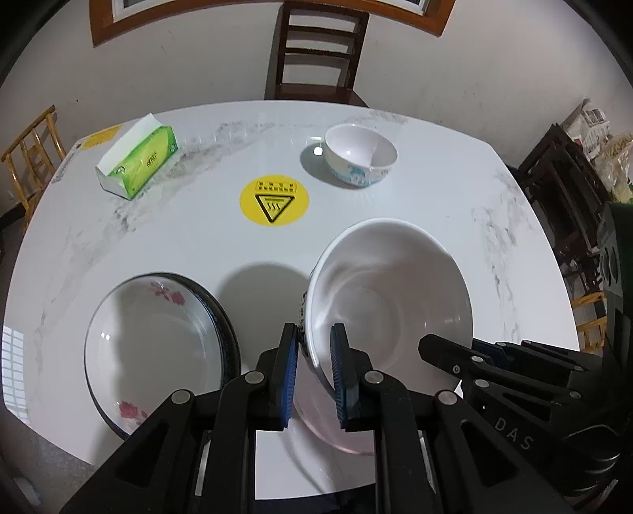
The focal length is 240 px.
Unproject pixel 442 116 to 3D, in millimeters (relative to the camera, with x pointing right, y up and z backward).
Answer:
(751, 902, -1088)

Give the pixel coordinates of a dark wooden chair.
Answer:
[317, 55]

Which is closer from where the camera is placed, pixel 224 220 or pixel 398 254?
pixel 398 254

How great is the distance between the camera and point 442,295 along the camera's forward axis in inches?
5.94

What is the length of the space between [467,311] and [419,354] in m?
0.043

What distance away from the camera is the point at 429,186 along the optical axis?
403mm

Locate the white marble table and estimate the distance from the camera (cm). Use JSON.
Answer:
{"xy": [495, 206], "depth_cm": 42.5}

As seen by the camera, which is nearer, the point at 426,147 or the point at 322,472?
the point at 322,472

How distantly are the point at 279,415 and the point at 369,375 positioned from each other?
34 millimetres

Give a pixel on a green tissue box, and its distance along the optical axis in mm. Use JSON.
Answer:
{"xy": [139, 162], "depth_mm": 278}

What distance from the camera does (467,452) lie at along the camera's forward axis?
0.041 meters

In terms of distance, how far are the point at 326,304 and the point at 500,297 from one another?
0.343 meters

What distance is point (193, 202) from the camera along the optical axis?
313mm

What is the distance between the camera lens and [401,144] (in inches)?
17.81

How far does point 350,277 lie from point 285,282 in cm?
12.7

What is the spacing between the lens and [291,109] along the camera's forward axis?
0.455 m

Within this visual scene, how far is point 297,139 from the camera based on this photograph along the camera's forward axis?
40.3 centimetres

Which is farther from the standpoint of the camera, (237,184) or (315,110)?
(315,110)

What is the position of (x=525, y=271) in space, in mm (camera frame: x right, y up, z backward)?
(428, -6, -360)

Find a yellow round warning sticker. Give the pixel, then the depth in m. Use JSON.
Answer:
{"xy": [274, 200], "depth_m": 0.332}

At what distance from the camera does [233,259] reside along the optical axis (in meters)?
0.284
